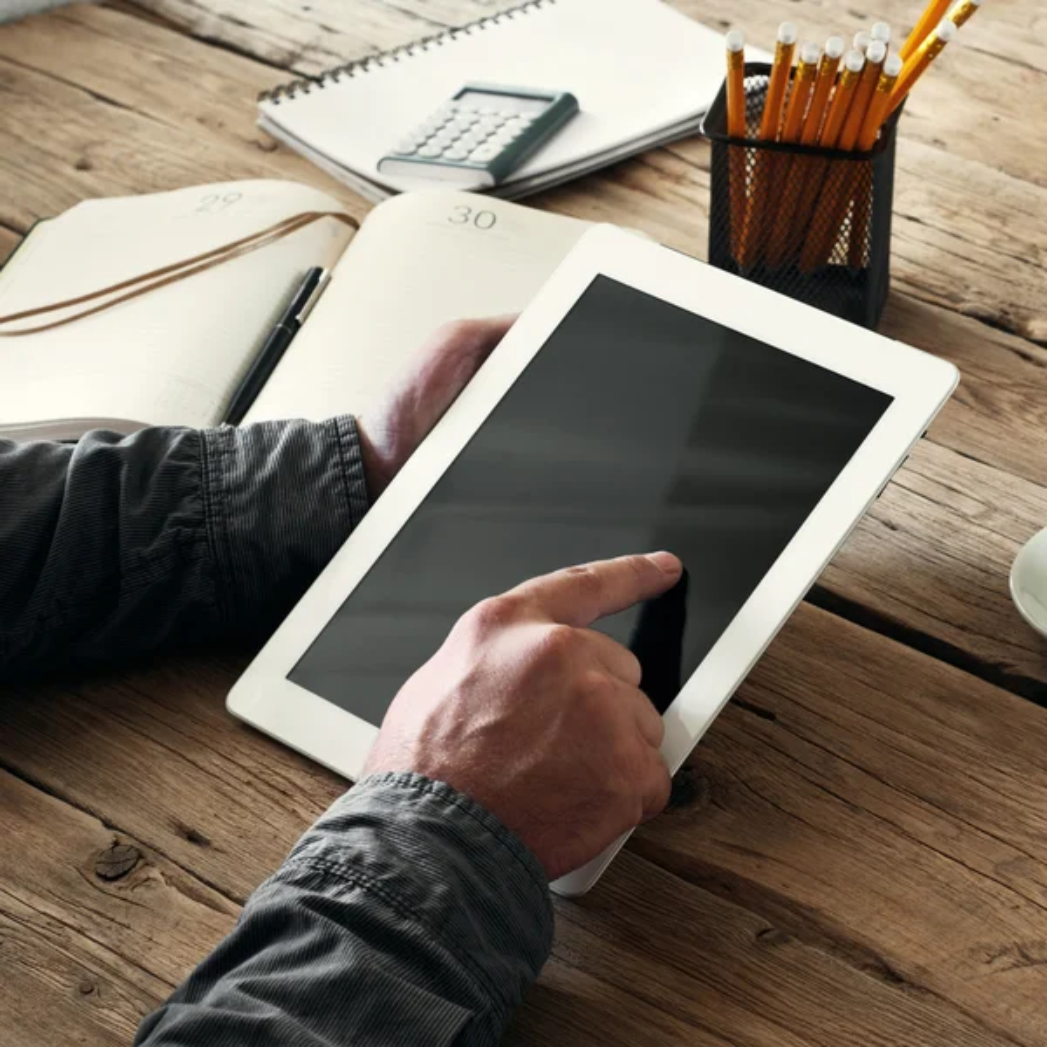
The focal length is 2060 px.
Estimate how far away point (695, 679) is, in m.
0.803
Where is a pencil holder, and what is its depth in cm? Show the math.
Location: (800, 213)
Edges: (709, 112), (883, 304)
Size in the image = sqrt((883 - 709)^2 + (304 - 112)^2) = 259 px
Real size: about 12.2 cm
Distance = focal length * real size / size in the image = 2060 * 12.2 / 259 = 97.0 cm
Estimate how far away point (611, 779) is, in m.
0.773
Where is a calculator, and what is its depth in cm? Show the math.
Location: (480, 135)
Edges: (379, 170), (576, 100)
Size in the image = sqrt((576 - 379)^2 + (170 - 100)^2) = 209 px
Real size: about 11.4 cm
Distance = focal length * real size / size in the image = 2060 * 11.4 / 209 = 112.4 cm
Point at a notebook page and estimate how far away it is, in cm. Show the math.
Location: (412, 295)
Edges: (248, 414), (545, 212)
Size in the image = sqrt((545 - 248)^2 + (414 - 212)^2) = 359 px
Real size: about 17.5 cm
Distance = focal length * real size / size in the image = 2060 * 17.5 / 359 = 100.4 cm
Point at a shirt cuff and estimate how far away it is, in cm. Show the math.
Location: (442, 875)
Edges: (337, 801), (547, 955)
Size in the image = sqrt((547 - 337)^2 + (955 - 801)^2) = 260 px
Real size: about 9.5 cm
Distance = focal length * real size / size in the image = 2060 * 9.5 / 260 = 75.3 cm
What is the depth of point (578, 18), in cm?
121.4
